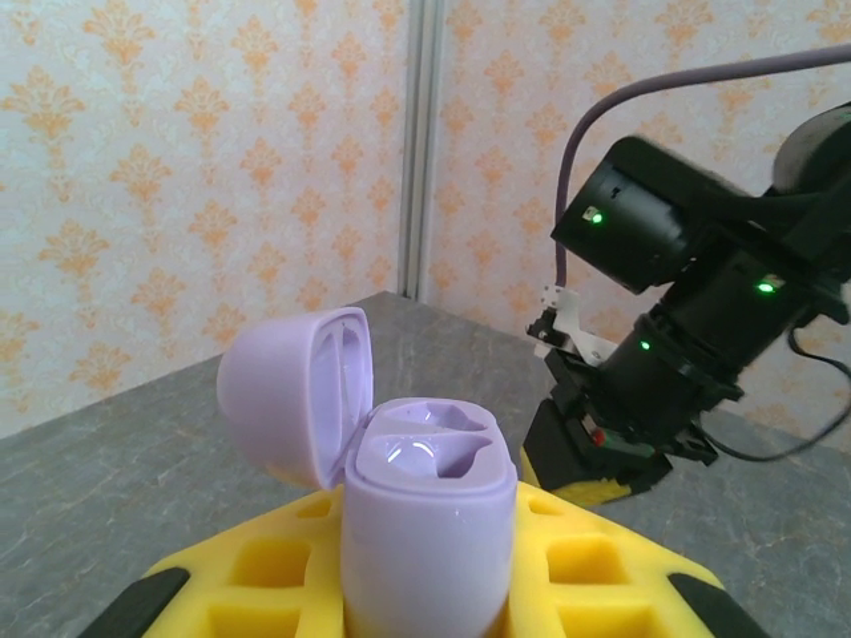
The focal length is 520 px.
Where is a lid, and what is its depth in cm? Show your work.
Pixel: (294, 384)
Opposite edges: (286, 317), (310, 486)
Span in the image = sqrt((310 - 286)**2 + (486 - 317)**2) = 171 px
Real span ~ 2.2 cm
Distance from the camera = focal length * real span / span in the image = 520 * 2.2 / 171 = 6.7 cm
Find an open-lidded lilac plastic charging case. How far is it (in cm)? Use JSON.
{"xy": [423, 465], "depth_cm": 6.7}
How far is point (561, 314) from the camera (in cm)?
35.8
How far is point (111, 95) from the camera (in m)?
0.466
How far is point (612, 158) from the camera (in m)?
0.258
